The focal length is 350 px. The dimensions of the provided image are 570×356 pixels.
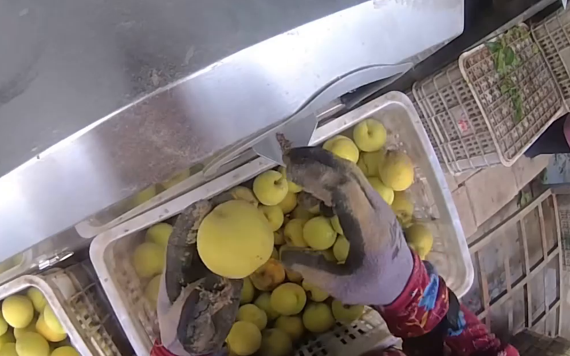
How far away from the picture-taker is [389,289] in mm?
280

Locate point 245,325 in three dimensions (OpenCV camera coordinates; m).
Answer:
(-0.055, 0.233, 0.522)

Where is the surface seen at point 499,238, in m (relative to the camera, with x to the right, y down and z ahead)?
(1.112, 0.295, 1.534)

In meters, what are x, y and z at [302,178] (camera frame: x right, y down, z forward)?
(0.013, 0.000, 0.259)

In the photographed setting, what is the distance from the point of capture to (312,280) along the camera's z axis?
27.6 centimetres

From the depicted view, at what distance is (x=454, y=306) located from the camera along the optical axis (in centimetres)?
31.9

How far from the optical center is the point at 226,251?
0.264 m

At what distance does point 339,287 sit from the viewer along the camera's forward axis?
0.886ft

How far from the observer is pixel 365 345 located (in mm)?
510

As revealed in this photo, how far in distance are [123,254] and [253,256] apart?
0.348m

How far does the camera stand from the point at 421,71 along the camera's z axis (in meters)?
1.273

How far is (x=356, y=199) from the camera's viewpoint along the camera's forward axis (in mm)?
256

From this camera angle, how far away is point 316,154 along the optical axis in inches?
11.09
